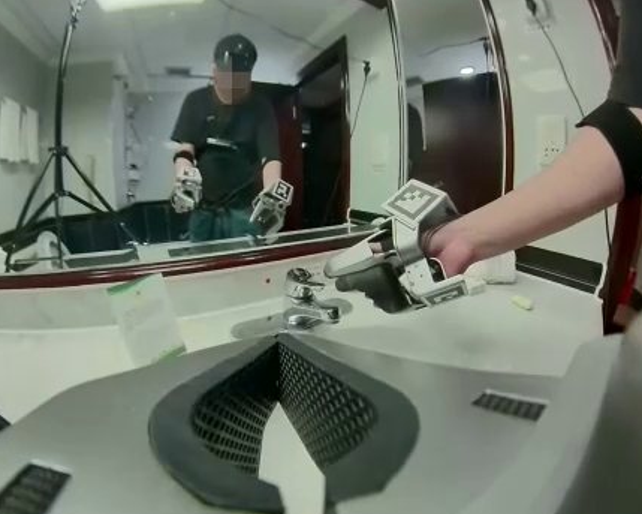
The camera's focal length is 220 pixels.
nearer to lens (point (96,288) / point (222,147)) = point (96,288)
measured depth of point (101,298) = 309 mm
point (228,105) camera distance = 888 mm
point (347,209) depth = 1393 mm
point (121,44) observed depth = 763 mm
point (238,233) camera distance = 1133 mm
